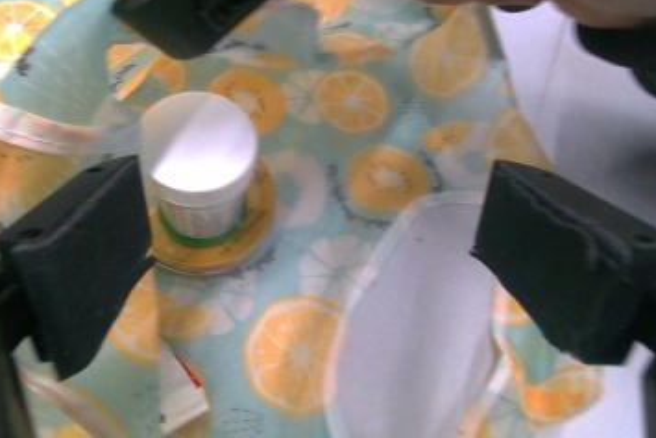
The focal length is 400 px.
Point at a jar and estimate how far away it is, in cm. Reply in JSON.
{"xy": [200, 165], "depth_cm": 13.1}
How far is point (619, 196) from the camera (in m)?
0.25
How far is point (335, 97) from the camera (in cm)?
24.9
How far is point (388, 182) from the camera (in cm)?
22.6
